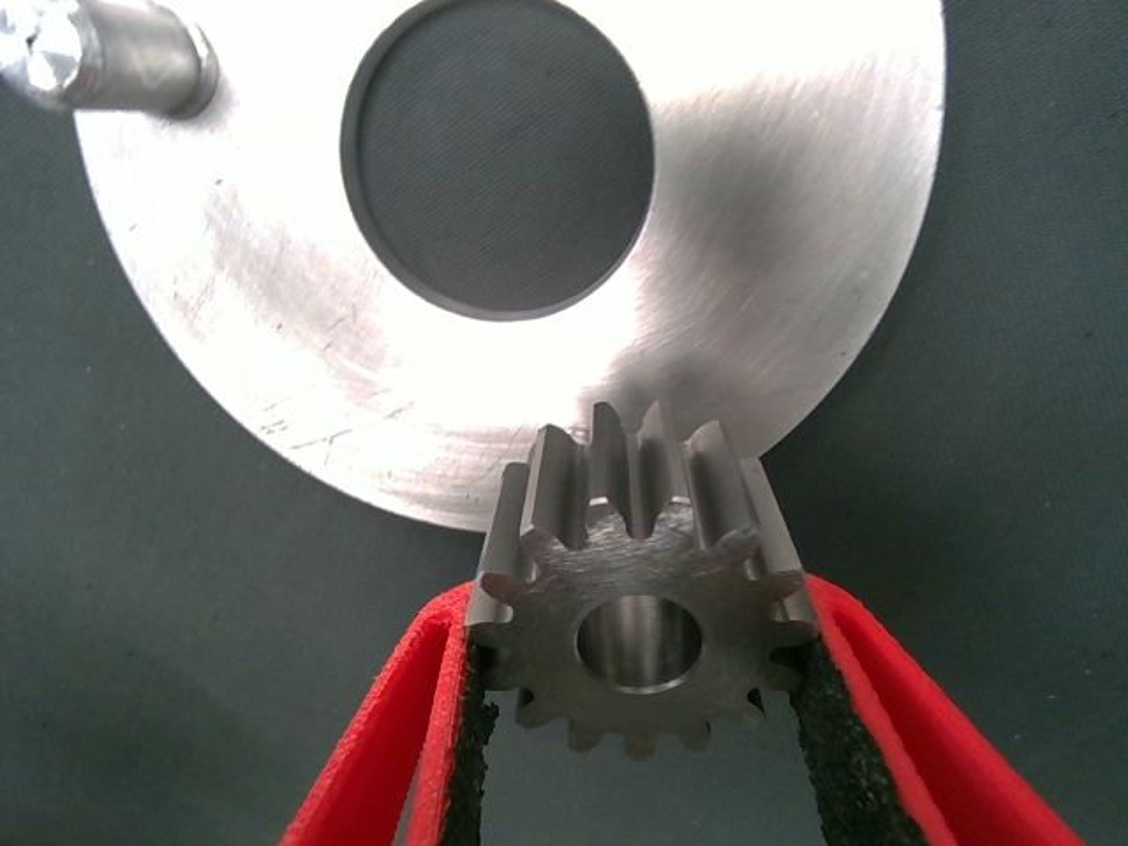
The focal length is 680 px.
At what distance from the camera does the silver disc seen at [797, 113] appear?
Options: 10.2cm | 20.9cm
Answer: 10.2cm
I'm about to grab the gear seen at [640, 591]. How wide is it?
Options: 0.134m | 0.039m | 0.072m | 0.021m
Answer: 0.039m
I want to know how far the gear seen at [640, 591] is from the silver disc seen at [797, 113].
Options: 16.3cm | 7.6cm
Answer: 7.6cm
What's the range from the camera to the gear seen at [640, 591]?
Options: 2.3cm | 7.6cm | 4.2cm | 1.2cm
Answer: 7.6cm
